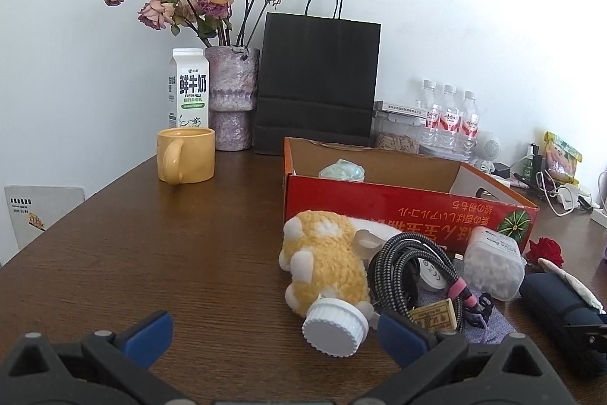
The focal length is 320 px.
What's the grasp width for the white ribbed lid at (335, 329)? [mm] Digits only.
39
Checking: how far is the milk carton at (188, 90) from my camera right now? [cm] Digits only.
59.9
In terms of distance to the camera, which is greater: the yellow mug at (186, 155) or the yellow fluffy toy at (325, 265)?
yellow mug
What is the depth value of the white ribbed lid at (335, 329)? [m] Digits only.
0.180
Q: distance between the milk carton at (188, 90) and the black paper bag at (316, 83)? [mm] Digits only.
270
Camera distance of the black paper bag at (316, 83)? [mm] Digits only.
639
